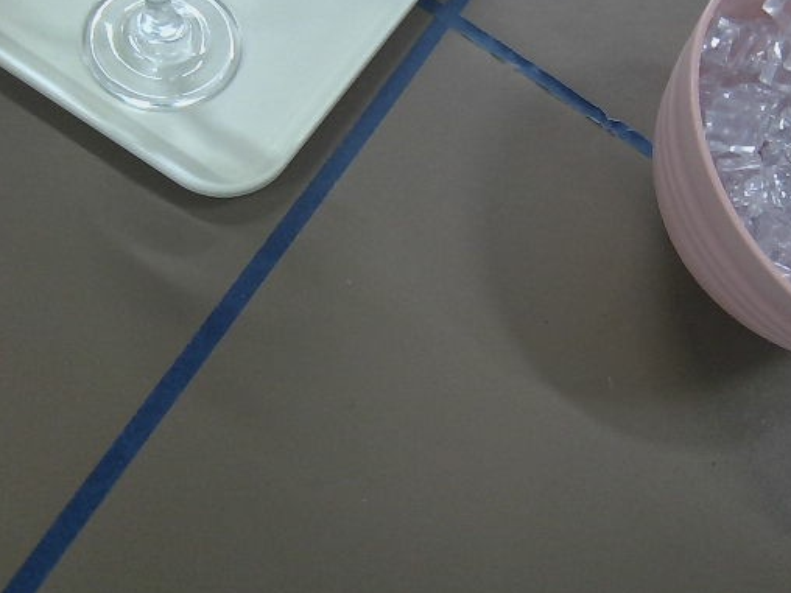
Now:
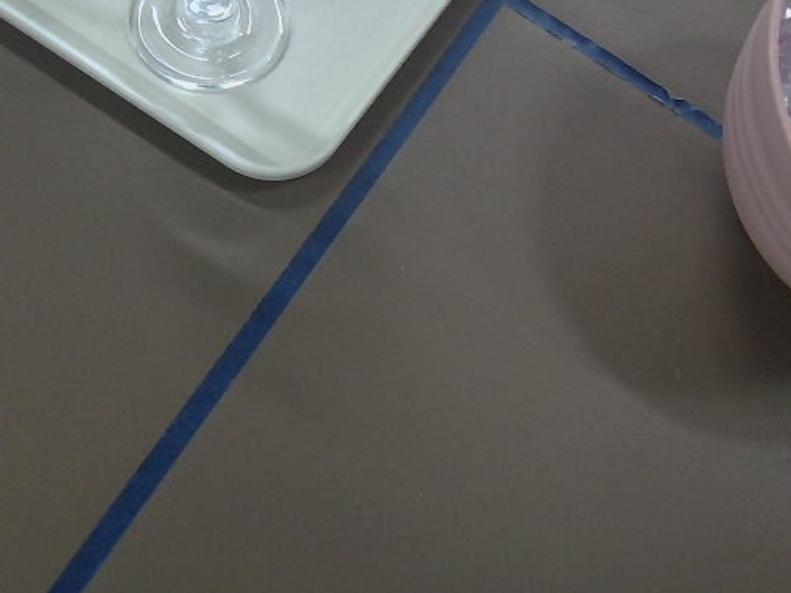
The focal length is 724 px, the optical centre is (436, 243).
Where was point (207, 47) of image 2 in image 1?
[160, 66]
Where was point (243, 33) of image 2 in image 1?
[196, 53]
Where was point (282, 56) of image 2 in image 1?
[233, 76]
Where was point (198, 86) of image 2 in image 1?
[150, 104]
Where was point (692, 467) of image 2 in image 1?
[623, 471]
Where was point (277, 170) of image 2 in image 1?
[228, 187]
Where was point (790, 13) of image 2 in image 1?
[715, 42]
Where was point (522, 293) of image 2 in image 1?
[464, 306]
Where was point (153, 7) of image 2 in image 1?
[106, 26]
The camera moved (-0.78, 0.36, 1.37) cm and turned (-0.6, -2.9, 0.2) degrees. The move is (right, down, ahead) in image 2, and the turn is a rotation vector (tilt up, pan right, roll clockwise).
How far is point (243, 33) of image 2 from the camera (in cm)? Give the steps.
Match in image 1: (196, 53)
Lens distortion: small
Without the rotation = (196, 53) rotated by (0.6, 2.9, -0.2) degrees = (235, 49)
Parallax in y = 49 - 33 = 16 px
Pixels from centre = 49 - 243 = -194 px
Depth = (focal length * move down - pixels from centre * move ahead) / parallax = (724 * 0.36 - (-194) * 1.37) / 16 = (260.64 - (-265.78)) / 16 = 526.42 / 16 = 32.9 cm
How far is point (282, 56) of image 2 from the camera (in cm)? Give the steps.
Match in image 1: (233, 76)
Lens distortion: small
Without the rotation = (233, 76) rotated by (0.6, 2.9, -0.2) degrees = (271, 71)
Parallax in y = 71 - 56 = 15 px
Pixels from centre = 71 - 243 = -172 px
Depth = (focal length * move down - pixels from centre * move ahead) / parallax = (724 * 0.36 - (-172) * 1.37) / 15 = (260.64 - (-235.64)) / 15 = 496.28 / 15 = 33.1 cm
